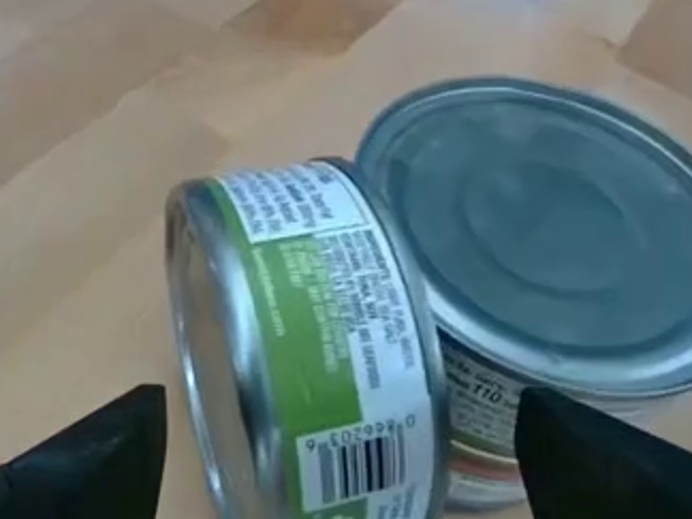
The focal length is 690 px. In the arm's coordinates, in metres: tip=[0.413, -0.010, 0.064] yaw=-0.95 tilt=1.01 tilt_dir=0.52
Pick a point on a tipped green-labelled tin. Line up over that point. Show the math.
Tipped green-labelled tin: at (297, 370)
Going straight down, the gripper lands at: (323, 419)
Error right in the picture ≈ -0.005 m
Error up in the picture ≈ 0.006 m
Picture right, in the arm's axes = (cos(yaw), sin(yaw)) = (cos(-0.95), sin(-0.95)) = (0.582, -0.813)
Picture up, in the arm's axes = (-sin(yaw), cos(yaw)) = (0.813, 0.582)
Move = error right × picture right + error up × picture up = -0.005 × (0.582, -0.813) + 0.006 × (0.813, 0.582) = (0.002, 0.008) m
Target = tip + move = (0.413, -0.010) + (0.002, 0.008) = (0.415, -0.002) m
Distance to move = √(0.002² + 0.008²) = 0.008 m
Lined up already (within 0.02 m)? 0.008 < 0.02, so yes
